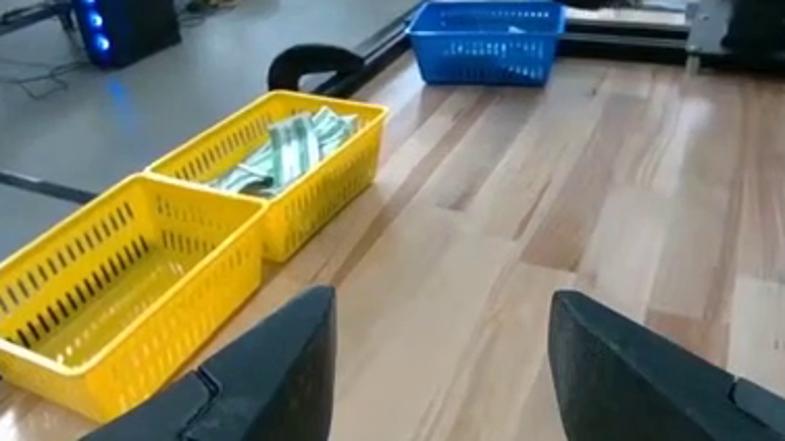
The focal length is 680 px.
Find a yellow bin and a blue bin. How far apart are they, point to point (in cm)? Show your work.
Yellow bin: pixel (86, 319), depth ≈ 41.3 cm
Blue bin: pixel (484, 42), depth ≈ 66.2 cm
Difference across the image ≈ 36.3 cm
Depth difference = 66.2 - 41.3 = 24.9 cm
Distance = √(difference across the image² + depth difference²) = √(36.3² + 24.9²) = 44.0 cm
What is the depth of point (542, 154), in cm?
55.8
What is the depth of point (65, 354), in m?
0.39
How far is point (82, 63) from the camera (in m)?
3.59
